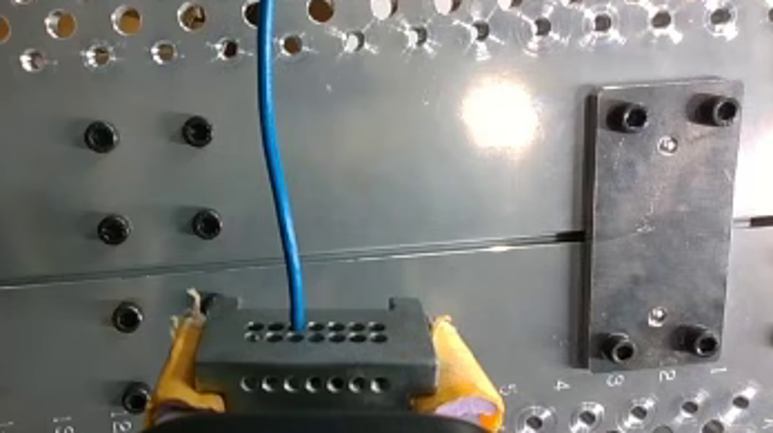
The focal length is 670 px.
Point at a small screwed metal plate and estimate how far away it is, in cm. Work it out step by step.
Position in the image: (663, 167)
Endpoints: (658, 364), (665, 82)
Size in the image = √((665 - 658)² + (364 - 82)²) = 282 px
Real size ≈ 9.9 cm
Depth = focal length · real size / size in the image = 670 · 9.9 / 282 = 23.5 cm
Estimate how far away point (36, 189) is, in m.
0.217
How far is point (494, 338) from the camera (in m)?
0.240
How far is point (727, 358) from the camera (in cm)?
24.9
